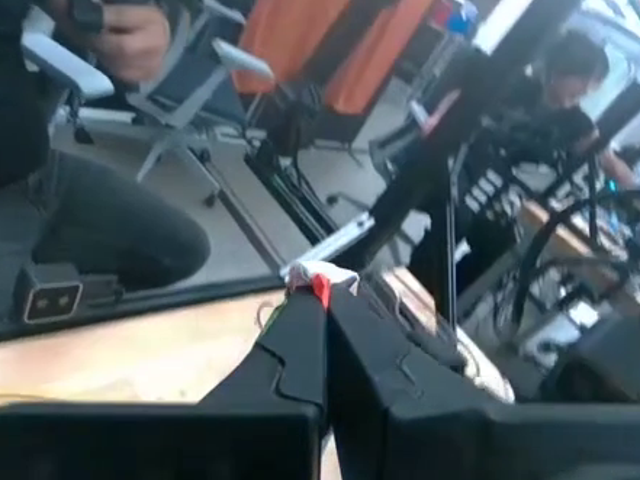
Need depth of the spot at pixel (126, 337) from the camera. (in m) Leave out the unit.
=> 0.443
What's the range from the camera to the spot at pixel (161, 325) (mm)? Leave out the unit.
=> 478
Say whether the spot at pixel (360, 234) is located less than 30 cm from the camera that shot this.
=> no
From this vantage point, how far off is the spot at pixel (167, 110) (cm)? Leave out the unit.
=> 200.3
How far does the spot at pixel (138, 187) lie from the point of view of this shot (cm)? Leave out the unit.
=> 96.6
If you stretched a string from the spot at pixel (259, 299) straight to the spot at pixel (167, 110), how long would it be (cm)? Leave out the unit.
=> 165.5
